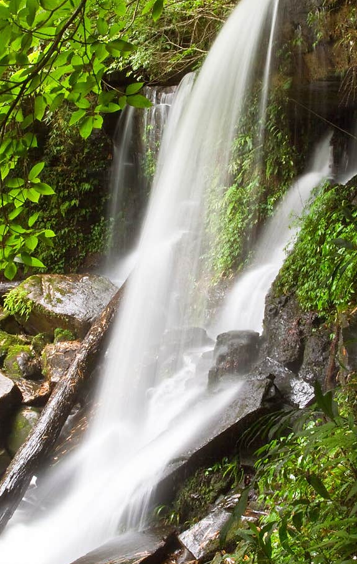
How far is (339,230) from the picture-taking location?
5280 millimetres

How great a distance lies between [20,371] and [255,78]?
574 cm

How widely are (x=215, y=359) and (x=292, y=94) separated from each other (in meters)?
3.66

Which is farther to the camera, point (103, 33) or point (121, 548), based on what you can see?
point (121, 548)

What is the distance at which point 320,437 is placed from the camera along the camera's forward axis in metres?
1.82

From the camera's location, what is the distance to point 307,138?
845 centimetres

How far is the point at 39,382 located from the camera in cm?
905

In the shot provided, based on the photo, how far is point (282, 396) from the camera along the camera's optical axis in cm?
528

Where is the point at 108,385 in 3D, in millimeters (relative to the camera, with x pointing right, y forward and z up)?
(-1009, 8115, -1484)

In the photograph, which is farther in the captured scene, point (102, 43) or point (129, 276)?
point (129, 276)

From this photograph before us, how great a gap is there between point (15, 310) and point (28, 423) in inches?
109

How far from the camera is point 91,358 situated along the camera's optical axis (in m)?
8.19

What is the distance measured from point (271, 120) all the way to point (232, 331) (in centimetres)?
350

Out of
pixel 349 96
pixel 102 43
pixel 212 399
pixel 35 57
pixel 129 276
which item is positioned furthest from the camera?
pixel 129 276

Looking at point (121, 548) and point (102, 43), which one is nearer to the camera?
point (102, 43)

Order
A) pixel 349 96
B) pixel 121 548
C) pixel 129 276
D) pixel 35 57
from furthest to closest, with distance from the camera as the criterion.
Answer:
1. pixel 129 276
2. pixel 349 96
3. pixel 121 548
4. pixel 35 57

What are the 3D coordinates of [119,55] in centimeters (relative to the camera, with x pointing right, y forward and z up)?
(-23, 226, 89)

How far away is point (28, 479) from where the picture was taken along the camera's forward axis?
6589mm

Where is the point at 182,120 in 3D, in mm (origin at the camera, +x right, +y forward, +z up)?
(74, 9866, 2783)

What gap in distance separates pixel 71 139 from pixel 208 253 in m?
5.22

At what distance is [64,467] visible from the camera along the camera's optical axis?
699cm

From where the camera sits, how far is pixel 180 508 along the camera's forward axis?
5.13 metres

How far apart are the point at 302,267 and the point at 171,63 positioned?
6.51 meters
